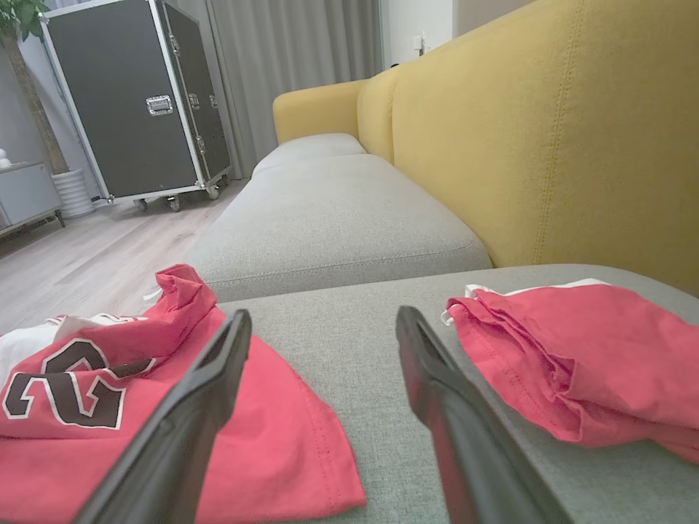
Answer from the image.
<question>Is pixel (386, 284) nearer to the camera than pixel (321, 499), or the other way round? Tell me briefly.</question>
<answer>Of pixel (321, 499) and pixel (386, 284), nearest the camera position is pixel (321, 499).</answer>
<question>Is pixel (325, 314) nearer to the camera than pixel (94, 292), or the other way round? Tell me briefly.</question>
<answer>Of pixel (94, 292) and pixel (325, 314), nearest the camera position is pixel (325, 314).</answer>
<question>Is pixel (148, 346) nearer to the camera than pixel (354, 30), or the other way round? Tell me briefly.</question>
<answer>Of pixel (354, 30) and pixel (148, 346), nearest the camera position is pixel (148, 346).</answer>
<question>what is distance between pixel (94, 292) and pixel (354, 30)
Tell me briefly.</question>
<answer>Measured point to point, pixel (94, 292) and pixel (354, 30) are 2935 millimeters apart.</answer>
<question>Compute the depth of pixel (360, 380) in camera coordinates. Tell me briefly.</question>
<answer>In this image, the depth of pixel (360, 380) is roughly 266 millimeters.</answer>
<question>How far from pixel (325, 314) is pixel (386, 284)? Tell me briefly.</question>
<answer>The 3D distance between pixel (386, 284) and pixel (325, 314) comes to 94 millimeters.</answer>
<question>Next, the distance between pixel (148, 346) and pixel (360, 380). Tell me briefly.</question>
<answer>The distance separating pixel (148, 346) and pixel (360, 380) is roughly 177 millimeters.</answer>
